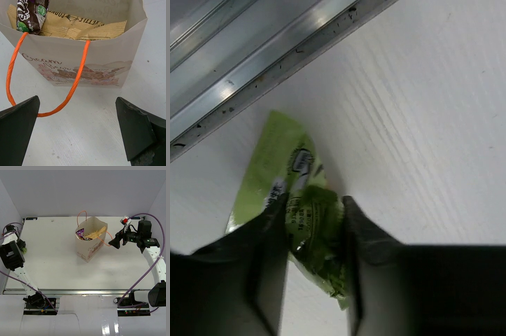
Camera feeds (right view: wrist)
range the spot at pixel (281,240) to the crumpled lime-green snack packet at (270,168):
0.040m.
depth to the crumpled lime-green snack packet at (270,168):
0.133m.
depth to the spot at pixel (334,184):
0.148m.
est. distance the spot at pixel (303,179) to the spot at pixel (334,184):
0.025m.
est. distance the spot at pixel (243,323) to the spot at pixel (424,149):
0.114m.
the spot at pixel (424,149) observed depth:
0.145m.
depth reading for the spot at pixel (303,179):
0.128m.
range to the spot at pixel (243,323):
0.069m.
